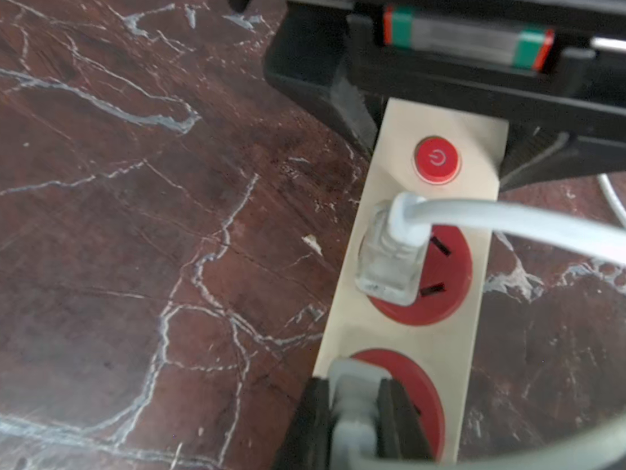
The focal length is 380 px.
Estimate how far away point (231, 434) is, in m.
0.13
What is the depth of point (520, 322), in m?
0.17
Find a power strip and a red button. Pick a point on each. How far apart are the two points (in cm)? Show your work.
Power strip: pixel (438, 345), depth ≈ 11.8 cm
Red button: pixel (434, 154), depth ≈ 13.6 cm
Difference across the image ≈ 5.6 cm
Depth difference = 13.6 − 11.8 = 1.8 cm
Distance = √(difference across the image² + depth difference²) = √(5.6² + 1.8²) = 5.9 cm
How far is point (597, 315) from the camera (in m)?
0.18
